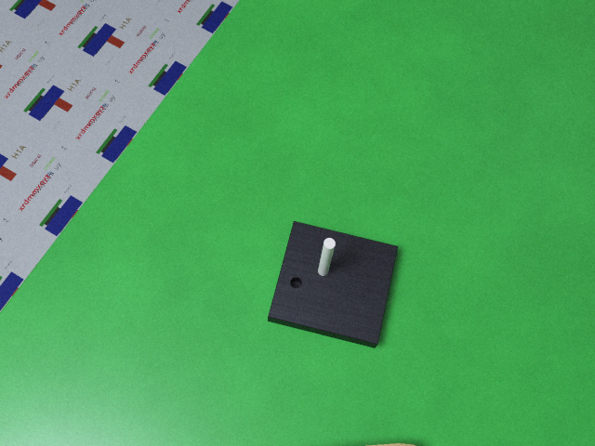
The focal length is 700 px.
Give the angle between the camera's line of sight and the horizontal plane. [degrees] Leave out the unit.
69
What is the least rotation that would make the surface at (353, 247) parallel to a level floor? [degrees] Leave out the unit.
0
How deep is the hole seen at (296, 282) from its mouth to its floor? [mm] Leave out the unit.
10
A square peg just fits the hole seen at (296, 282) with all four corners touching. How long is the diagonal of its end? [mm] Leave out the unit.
8
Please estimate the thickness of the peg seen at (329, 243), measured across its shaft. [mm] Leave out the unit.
7
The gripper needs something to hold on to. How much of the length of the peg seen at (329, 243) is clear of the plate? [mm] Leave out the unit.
60
